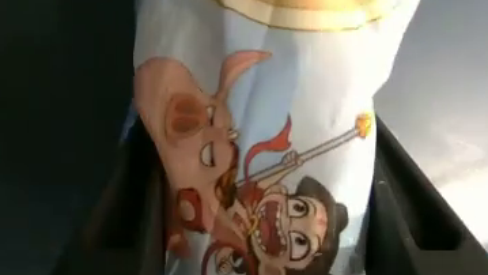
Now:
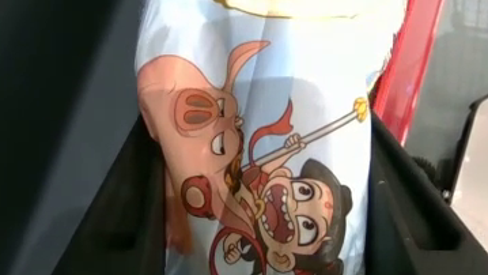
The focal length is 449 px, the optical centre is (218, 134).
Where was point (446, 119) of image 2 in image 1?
hidden
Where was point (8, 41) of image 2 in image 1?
[84, 127]
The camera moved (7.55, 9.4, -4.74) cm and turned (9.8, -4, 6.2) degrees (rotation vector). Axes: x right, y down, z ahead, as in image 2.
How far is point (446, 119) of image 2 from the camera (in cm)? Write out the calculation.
Match in image 1: hidden, so can't triangulate
Depth ≈ 105.5 cm
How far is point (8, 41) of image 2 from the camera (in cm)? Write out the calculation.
Match in image 1: (84, 127)
Lens distortion: small
Corrected for the turn = (84, 127) rotated by (-9.8, 4, -6.2) degrees = (120, 217)
Disparity in y = 217 − 41 = 176 px
Pixels from centre = 217 − 134 = 83 px
Depth = (focal length × move down − pixels from centre × move ahead) / disparity = (449 × 9.4 − 83 × (-4.74)) / 176 = (4220.6 − (-393.42)) / 176 = 4614.02 / 176 = 26.2 cm
